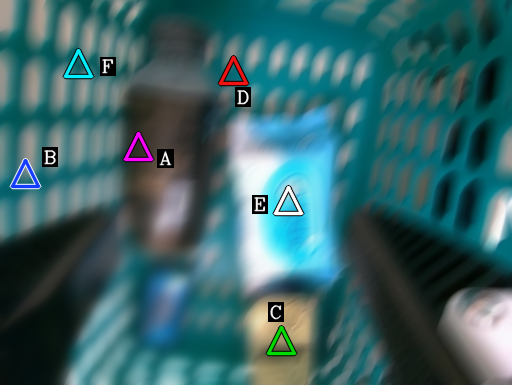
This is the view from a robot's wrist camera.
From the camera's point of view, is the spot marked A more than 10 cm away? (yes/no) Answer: Yes
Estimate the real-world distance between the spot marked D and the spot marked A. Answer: 10.8 cm
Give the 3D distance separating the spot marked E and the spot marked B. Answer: 16.2 cm
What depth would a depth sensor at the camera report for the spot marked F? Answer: 17.8 cm
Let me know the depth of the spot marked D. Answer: 26.4 cm
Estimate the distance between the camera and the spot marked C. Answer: 27.2 cm
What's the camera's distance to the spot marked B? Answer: 15.3 cm
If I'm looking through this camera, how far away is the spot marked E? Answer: 23.6 cm
